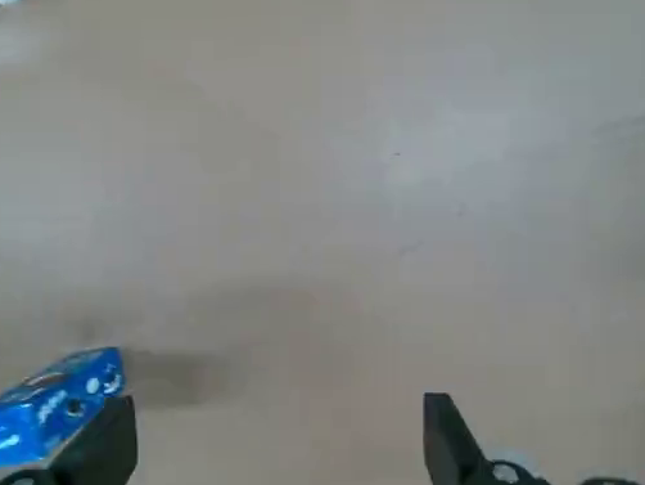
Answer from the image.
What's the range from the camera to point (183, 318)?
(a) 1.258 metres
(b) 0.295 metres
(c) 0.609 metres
(c)
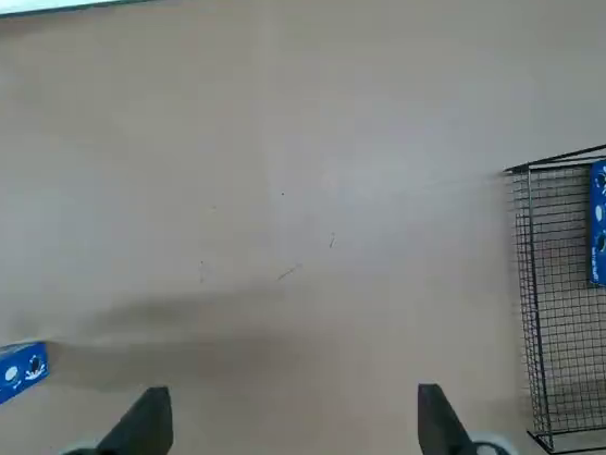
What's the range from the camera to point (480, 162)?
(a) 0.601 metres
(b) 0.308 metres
(a)
